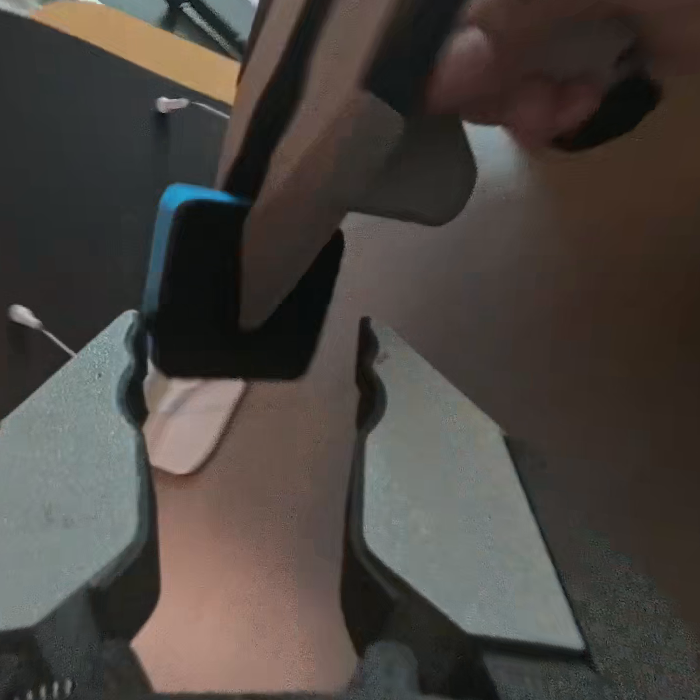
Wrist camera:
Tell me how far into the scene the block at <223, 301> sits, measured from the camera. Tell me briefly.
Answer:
14.0 cm, roughly.
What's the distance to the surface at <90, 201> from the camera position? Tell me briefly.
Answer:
Looks like 33.6 cm.
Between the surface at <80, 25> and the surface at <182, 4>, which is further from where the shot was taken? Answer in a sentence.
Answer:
The surface at <182, 4> is the more distant one.
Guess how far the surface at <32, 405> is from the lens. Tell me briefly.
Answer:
Estimated at 8.8 cm.
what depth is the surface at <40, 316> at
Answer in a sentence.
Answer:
The depth is 30.2 cm.
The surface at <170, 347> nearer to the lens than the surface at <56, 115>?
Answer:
yes
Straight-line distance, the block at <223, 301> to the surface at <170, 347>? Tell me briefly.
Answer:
About 1.9 cm apart.
